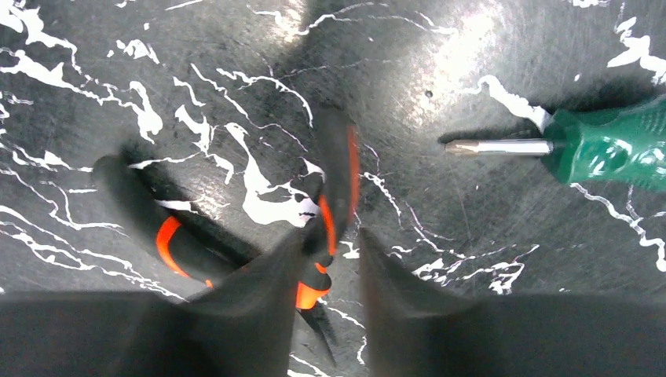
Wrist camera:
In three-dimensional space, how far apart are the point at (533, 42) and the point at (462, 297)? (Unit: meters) The distance separating the point at (533, 42) and the point at (462, 297) is roughly 0.128 m.
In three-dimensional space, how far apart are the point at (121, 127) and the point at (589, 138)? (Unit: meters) The distance separating the point at (121, 127) and the point at (589, 138) is roughly 0.174 m.
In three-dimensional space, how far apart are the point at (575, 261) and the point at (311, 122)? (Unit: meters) The distance separating the point at (575, 261) and the point at (311, 122) is roughly 0.153 m.
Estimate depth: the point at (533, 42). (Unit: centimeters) In this image, the depth of the point at (533, 42) is roughly 12.2 cm.
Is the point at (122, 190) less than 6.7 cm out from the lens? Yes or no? no
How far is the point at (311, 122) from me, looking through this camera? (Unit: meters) Looking through the camera, the point at (311, 122) is about 0.135 m away.
